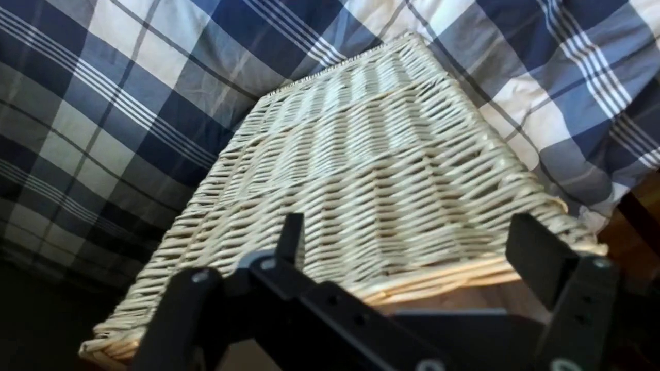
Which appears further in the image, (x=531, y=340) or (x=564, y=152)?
(x=564, y=152)

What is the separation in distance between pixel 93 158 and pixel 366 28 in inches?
24.42

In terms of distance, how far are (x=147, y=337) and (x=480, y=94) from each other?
0.671m

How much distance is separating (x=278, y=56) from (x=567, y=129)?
0.516m

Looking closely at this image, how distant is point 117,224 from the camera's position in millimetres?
908

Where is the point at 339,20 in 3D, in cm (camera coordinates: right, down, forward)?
(1.0, -26.9, 61.4)

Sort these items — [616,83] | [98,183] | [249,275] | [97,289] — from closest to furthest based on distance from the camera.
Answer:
[249,275]
[616,83]
[98,183]
[97,289]

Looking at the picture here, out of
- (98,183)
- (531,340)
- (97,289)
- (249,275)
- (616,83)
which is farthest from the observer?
(97,289)

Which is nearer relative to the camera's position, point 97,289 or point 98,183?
point 98,183

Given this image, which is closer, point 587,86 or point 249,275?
point 249,275

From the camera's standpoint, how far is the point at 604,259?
0.380ft

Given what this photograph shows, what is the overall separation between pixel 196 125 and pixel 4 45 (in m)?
0.349

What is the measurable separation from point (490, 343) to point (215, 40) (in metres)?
0.672

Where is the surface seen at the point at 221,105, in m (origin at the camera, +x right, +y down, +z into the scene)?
(-0.212, -0.154, 0.715)

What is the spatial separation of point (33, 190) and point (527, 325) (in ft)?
3.464

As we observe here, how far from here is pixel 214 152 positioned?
774mm

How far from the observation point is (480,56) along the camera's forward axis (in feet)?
2.012

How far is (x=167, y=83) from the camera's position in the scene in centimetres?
69.6

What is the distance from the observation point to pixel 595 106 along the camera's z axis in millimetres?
622

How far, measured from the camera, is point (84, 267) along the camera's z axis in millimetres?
1009

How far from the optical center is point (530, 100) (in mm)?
652

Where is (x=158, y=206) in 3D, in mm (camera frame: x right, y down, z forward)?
(-402, 47, 867)

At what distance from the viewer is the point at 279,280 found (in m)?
0.107
